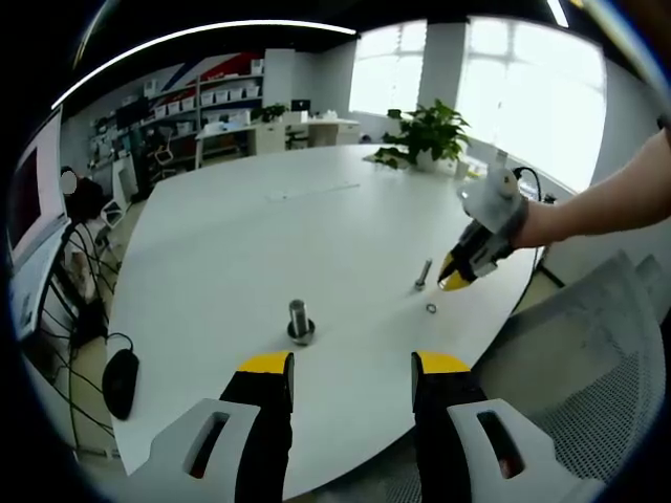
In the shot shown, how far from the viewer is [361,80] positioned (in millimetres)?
3313

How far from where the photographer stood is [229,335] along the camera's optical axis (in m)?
0.263

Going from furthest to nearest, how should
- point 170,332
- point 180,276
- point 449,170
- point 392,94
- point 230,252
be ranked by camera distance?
point 392,94 > point 449,170 > point 230,252 > point 180,276 > point 170,332

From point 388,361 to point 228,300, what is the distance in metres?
0.256

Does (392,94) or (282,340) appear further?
(392,94)

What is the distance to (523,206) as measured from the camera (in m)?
0.200

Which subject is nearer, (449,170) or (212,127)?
(449,170)

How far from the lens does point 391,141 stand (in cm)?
89.3

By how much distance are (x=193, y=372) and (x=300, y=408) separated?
0.150 m

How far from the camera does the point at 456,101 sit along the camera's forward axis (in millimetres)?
2043

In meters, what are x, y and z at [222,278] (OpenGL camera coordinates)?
(-0.222, -0.040, -0.344)

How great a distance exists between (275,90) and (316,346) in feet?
18.905

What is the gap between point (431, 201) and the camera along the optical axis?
2.220 ft

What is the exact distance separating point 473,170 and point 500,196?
1271 millimetres

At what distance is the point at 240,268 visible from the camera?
1.206 ft

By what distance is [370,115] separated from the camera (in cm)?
349.8

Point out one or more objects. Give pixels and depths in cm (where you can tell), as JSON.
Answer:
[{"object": "mesh chair", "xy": [587, 356]}, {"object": "potted plant", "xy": [430, 131], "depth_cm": 83.9}, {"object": "black mouse", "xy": [117, 377]}, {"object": "flat washer", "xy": [431, 308], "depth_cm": 33.5}, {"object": "thicker stud", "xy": [300, 320], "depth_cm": 24.5}]

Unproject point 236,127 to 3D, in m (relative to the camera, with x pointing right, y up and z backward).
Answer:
(-1.563, 1.775, -2.417)
